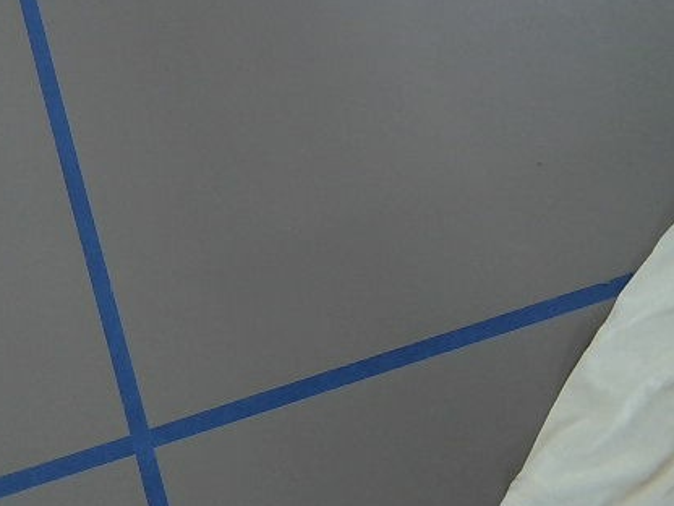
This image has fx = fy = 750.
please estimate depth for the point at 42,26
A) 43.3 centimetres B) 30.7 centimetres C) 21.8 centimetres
A
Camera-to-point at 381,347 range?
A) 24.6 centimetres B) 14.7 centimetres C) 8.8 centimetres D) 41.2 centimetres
D
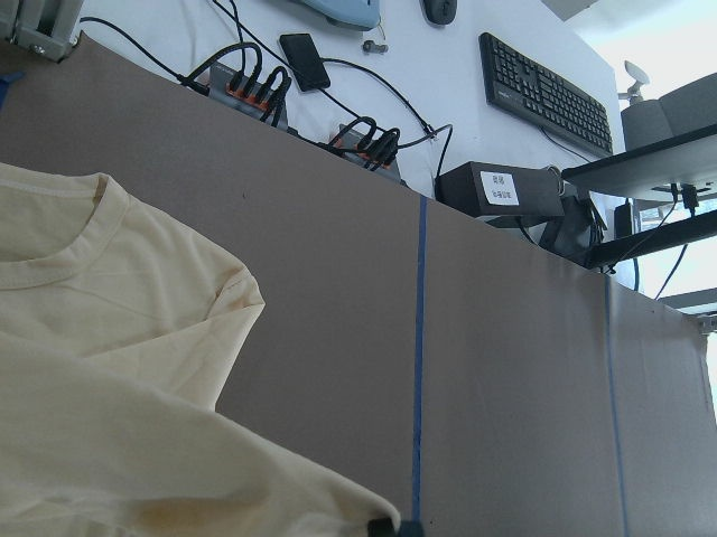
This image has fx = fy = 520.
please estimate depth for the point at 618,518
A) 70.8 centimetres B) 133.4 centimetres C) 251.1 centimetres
A
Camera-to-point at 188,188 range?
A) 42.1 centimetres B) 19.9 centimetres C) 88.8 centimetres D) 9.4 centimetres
A
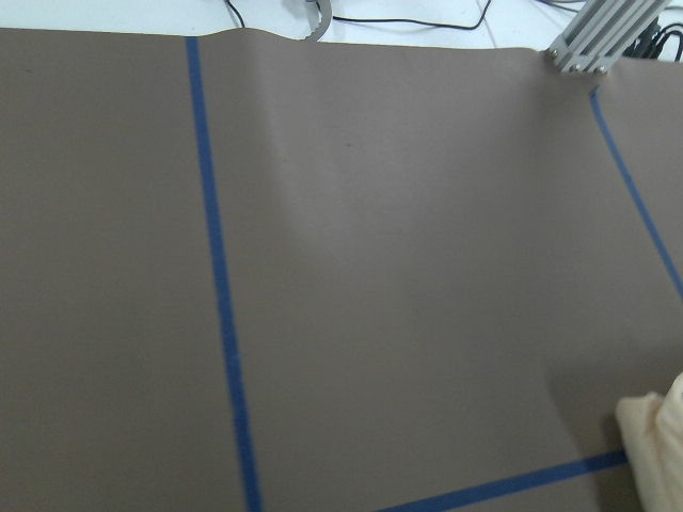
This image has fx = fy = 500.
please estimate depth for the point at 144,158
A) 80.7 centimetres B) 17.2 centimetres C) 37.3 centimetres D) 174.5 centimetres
C
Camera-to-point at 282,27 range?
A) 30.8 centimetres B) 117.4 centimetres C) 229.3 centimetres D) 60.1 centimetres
D
